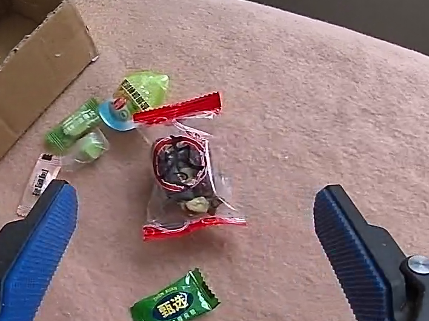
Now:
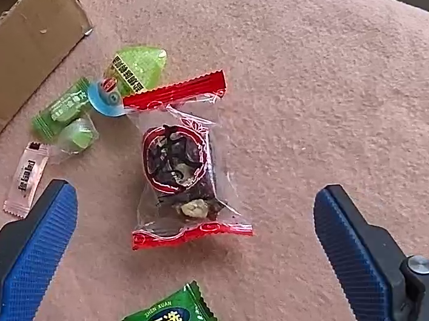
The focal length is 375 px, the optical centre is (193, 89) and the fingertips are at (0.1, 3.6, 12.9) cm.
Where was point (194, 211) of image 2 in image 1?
[197, 207]
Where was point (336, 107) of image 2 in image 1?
[313, 123]
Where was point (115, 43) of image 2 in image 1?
[120, 68]
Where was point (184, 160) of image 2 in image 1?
[188, 164]
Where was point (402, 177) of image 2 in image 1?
[370, 179]
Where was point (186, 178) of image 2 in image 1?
[190, 178]
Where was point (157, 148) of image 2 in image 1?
[165, 154]
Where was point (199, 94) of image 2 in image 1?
[199, 111]
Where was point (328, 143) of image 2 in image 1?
[306, 152]
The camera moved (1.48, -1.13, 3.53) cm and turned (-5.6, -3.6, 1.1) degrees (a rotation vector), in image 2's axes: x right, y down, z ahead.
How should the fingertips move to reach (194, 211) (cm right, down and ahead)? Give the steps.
In image 1: (197, 207)
Lens distortion: small
With the camera's turn undone = (197, 207) rotated by (5.6, 3.6, -1.1) degrees = (222, 168)
Parallax in y = 168 − 211 = -43 px
Pixels from centre = 168 − 89 = 79 px
Depth = (focal length × move down − pixels from centre × move ahead) / parallax = (375 × (-1.13) − 79 × 3.53) / (-43) = (-423.75 − 278.87) / (-43) = -702.62 / (-43) = 16.3 cm
Right of the camera ≈ 0.0 cm
Down from the camera ≈ 5.5 cm
From the fingertips = (right, down, depth) − fingertips = (0.0, 5.5, 16.3) − (0.1, 3.6, 12.9) = (-0.1, 1.9, 3.4) cm
If I closed now, would that point be between the fingertips? no
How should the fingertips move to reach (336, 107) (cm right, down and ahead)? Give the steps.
In image 1: (313, 123)
Lens distortion: small
With the camera's turn undone = (313, 123) rotated by (5.6, 3.6, -1.1) degrees = (339, 84)
Parallax in y = 84 − 107 = -23 px
Pixels from centre = 84 − 89 = -5 px
Depth = (focal length × move down − pixels from centre × move ahead) / parallax = (375 × (-1.13) − (-5) × 3.53) / (-23) = (-423.75 − (-17.65)) / (-23) = -406.1 / (-23) = 17.7 cm
Right of the camera ≈ 7.2 cm
Down from the camera ≈ 0.9 cm
From the fingertips = (right, down, depth) − fingertips = (7.2, 0.9, 17.7) − (0.1, 3.6, 12.9) = (7.1, -2.7, 4.8) cm
If I closed now, would that point be between the fingertips? no
